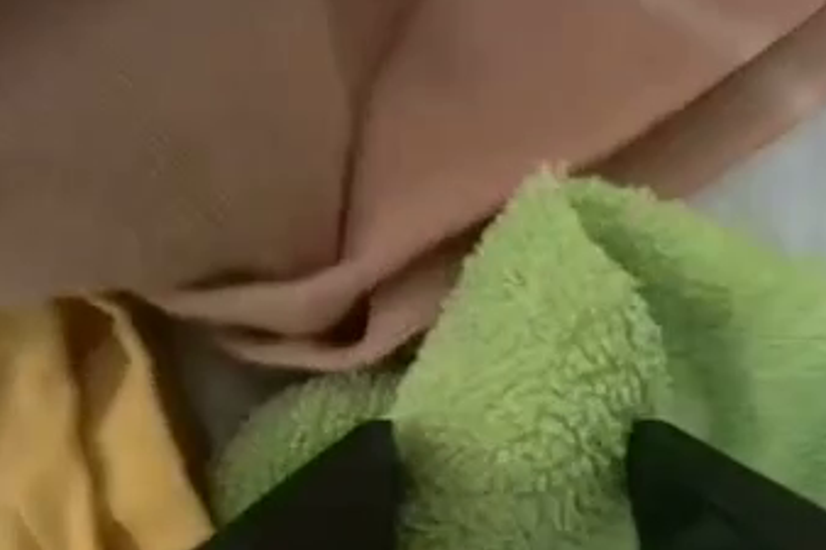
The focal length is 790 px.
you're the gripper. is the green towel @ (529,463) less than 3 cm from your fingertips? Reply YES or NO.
YES
